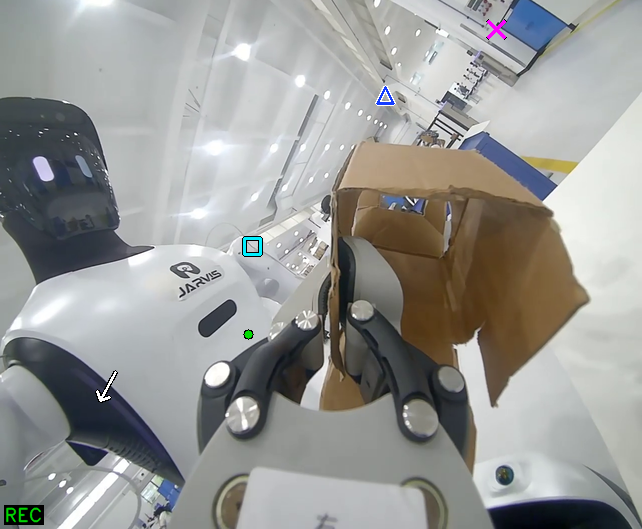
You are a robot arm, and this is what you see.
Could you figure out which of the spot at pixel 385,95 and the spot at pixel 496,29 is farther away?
spot at pixel 385,95
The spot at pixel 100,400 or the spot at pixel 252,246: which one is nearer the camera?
spot at pixel 100,400
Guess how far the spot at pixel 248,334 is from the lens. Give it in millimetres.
349
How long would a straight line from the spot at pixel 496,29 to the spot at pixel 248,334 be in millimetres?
6806
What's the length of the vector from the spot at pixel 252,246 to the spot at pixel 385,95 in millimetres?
7791
